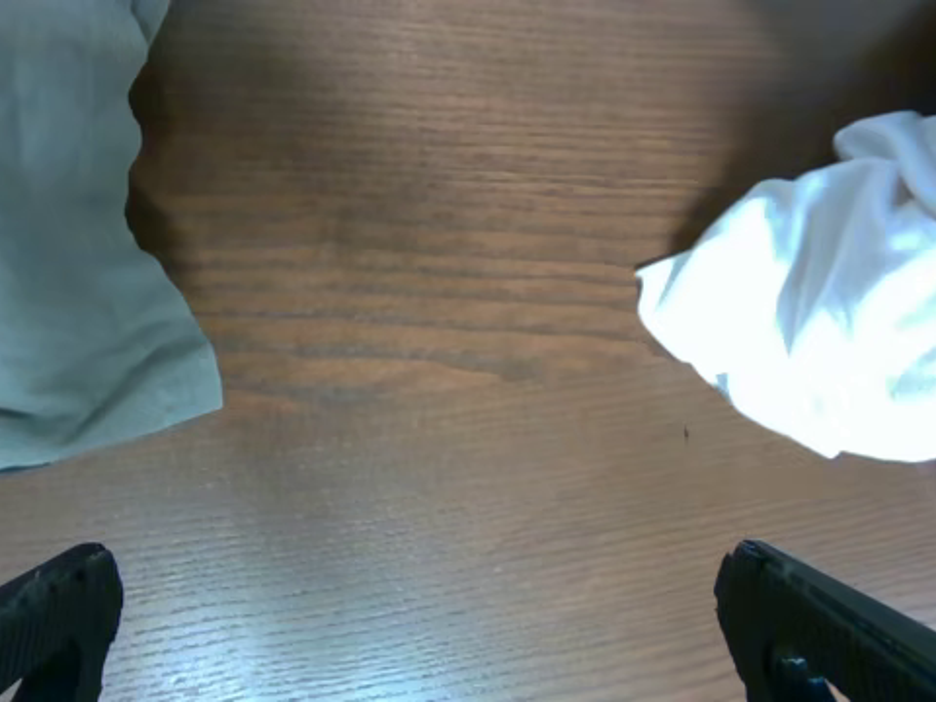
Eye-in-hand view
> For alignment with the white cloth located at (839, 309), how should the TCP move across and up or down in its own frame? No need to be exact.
The in-plane displacement from the gripper axis to the white cloth located at (839, 309) amounts to 18 centimetres to the right and 3 centimetres down.
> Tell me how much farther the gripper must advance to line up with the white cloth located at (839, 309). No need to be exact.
17 centimetres from the fingertips.
